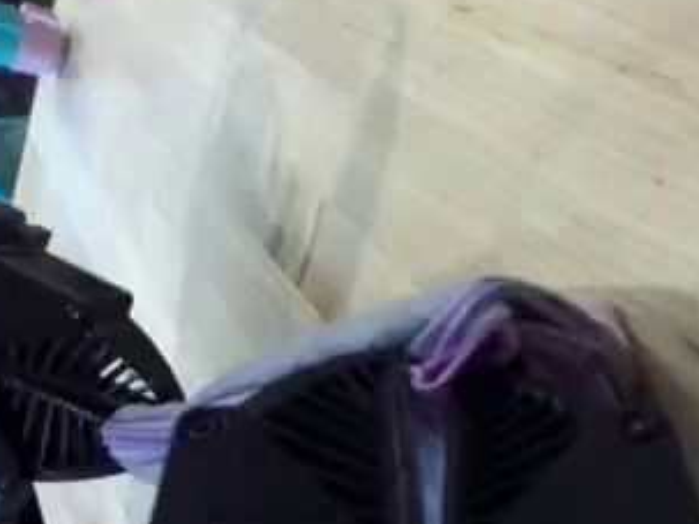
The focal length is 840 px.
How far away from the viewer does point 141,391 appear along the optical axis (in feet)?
1.128

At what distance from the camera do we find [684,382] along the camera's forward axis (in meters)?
0.222

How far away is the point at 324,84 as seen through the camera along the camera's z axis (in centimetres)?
40.6

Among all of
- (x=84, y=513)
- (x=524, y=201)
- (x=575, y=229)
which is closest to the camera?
(x=575, y=229)

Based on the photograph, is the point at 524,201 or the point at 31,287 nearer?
the point at 524,201

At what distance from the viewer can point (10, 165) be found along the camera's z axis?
0.995 m

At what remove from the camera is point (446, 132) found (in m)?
0.323

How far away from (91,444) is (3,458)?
0.033 m

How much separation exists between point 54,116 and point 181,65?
0.312 m

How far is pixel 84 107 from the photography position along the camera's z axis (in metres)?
0.739

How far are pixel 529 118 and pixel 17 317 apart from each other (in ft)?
0.684

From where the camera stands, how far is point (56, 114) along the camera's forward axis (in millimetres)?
819

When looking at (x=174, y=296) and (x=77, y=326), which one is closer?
(x=77, y=326)

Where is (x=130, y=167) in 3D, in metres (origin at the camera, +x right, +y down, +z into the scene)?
(-0.156, -0.068, 0.627)

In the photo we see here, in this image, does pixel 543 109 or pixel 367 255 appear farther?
pixel 367 255

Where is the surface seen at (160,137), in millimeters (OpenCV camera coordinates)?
(-125, -83, 583)

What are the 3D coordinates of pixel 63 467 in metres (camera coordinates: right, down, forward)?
(-0.113, 0.082, 0.342)

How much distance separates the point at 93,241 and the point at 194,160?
19.3 cm

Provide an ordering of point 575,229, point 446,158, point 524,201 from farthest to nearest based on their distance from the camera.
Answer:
point 446,158 → point 524,201 → point 575,229

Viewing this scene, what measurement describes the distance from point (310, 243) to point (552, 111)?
156 millimetres

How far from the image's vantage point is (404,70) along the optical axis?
0.350 meters

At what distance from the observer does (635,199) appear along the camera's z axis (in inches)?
9.58

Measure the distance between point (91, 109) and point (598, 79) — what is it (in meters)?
0.553
